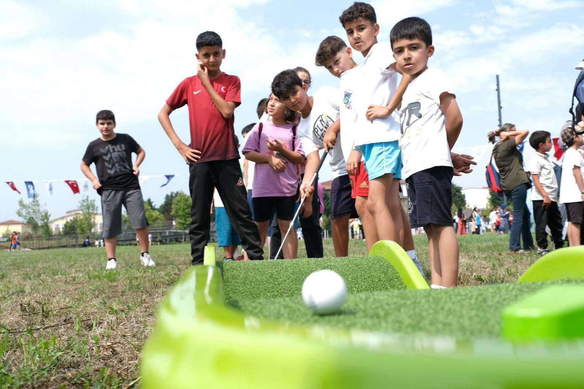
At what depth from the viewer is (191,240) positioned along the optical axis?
15.4 feet

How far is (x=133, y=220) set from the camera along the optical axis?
22.8 feet

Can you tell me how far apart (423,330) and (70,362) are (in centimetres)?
186

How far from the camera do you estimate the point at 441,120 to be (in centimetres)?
323

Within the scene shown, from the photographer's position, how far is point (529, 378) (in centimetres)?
74

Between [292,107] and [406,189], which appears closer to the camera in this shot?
[406,189]

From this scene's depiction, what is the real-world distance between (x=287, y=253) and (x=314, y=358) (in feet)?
14.0

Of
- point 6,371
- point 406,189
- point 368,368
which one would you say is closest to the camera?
point 368,368

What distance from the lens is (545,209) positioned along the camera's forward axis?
716 centimetres

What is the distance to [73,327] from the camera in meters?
3.04

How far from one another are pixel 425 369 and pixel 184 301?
62cm

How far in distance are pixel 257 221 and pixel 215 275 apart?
149 inches

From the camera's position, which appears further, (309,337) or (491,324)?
(491,324)

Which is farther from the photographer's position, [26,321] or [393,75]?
[393,75]

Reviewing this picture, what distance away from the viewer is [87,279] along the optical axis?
5.46 meters

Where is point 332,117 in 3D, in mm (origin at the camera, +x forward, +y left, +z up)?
(4844, -380, 720)

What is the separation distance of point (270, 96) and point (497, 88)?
89.6ft

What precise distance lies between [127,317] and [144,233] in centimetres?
402

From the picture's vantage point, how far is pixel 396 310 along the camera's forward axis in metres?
1.41

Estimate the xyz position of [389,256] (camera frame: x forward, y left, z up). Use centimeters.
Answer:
(282, -53, -34)

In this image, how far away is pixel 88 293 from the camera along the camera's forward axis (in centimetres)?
429

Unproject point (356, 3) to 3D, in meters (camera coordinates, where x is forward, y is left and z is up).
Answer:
(4.05, -0.51, 1.50)

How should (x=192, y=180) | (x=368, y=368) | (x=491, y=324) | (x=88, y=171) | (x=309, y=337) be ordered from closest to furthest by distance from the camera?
(x=368, y=368)
(x=309, y=337)
(x=491, y=324)
(x=192, y=180)
(x=88, y=171)
